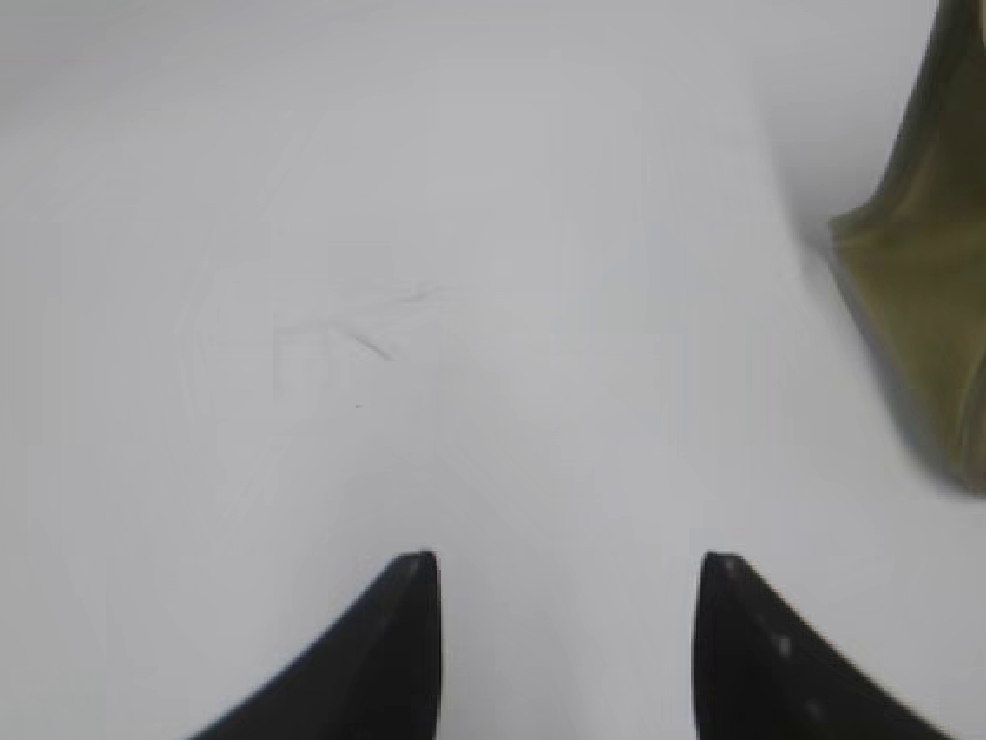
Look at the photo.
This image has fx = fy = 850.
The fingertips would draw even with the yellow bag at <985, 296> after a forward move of 23.5 centimetres.
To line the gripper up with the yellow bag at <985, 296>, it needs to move 16.9 centimetres right.
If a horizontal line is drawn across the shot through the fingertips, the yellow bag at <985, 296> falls above it.
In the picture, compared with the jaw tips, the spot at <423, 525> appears higher.
